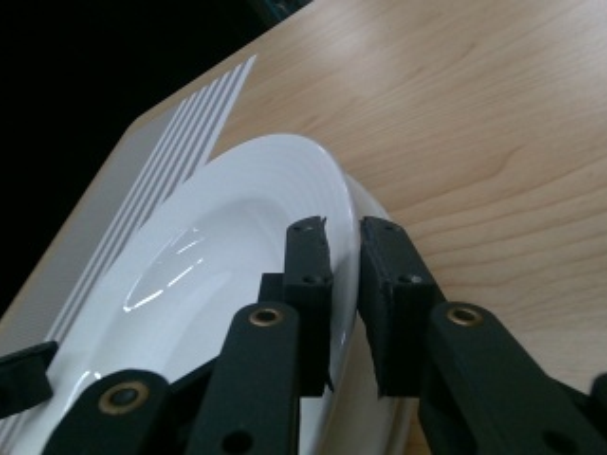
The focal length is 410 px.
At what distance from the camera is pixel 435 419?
0.069 meters

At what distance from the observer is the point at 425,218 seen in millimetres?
190

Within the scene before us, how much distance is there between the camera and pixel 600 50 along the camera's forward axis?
7.19 inches

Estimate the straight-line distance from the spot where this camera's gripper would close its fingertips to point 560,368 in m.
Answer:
0.079

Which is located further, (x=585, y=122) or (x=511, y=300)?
(x=585, y=122)

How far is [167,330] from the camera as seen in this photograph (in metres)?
0.221

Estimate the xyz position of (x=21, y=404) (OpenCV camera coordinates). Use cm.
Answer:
(-13.9, 8.7, 20.3)

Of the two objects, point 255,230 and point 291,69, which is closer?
point 255,230

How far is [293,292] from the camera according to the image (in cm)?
7.6

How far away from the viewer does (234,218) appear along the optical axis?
0.686 feet

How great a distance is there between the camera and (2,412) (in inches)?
7.88

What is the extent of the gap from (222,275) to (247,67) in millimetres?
357

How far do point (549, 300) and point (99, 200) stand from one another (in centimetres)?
55.8

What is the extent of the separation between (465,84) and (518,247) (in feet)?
0.371

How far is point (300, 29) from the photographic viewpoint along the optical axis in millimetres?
454

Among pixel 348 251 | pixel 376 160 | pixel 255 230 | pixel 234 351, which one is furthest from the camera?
pixel 376 160

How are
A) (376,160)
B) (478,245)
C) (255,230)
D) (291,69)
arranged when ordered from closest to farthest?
(478,245), (255,230), (376,160), (291,69)

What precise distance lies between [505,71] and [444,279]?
4.82 inches

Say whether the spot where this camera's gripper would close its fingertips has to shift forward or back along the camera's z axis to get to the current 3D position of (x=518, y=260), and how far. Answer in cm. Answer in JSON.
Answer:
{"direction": "forward", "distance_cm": 3.9}

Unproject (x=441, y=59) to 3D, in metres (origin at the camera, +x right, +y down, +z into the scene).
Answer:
(0.085, -0.104, 0.254)

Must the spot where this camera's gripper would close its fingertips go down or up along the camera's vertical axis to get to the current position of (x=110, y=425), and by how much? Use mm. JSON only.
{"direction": "down", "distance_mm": 17}

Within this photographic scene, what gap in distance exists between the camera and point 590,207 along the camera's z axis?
0.146m

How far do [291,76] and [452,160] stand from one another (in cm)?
23.4

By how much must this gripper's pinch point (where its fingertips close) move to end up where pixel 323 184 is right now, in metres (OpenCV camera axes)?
(-0.003, -0.022, 0.037)

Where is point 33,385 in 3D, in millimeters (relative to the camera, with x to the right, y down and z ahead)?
(-136, 79, 207)

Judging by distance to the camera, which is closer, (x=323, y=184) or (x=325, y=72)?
(x=323, y=184)

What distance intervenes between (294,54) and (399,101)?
20.4cm
